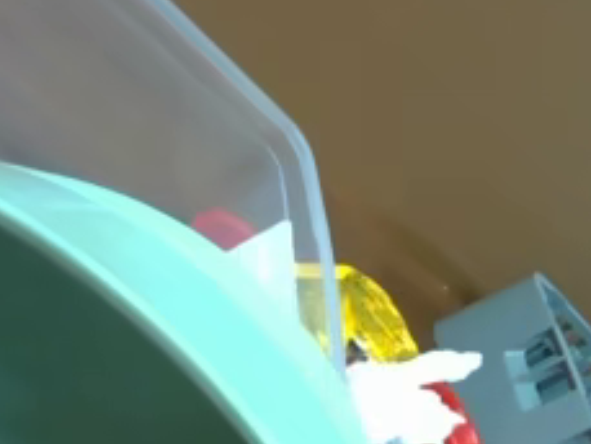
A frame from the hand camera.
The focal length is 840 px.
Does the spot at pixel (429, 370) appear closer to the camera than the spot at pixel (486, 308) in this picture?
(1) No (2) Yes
2
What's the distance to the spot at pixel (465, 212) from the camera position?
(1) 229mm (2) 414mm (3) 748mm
3
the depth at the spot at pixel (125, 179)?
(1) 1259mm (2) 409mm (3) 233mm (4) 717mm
2
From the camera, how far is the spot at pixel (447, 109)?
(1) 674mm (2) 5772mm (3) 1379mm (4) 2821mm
1
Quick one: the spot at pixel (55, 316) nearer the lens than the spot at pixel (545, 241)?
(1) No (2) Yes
2
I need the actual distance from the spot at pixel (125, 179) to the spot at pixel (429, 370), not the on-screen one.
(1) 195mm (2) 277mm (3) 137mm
1
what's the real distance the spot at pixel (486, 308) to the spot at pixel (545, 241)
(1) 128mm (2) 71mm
1
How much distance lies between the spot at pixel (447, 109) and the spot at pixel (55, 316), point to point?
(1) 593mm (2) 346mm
1
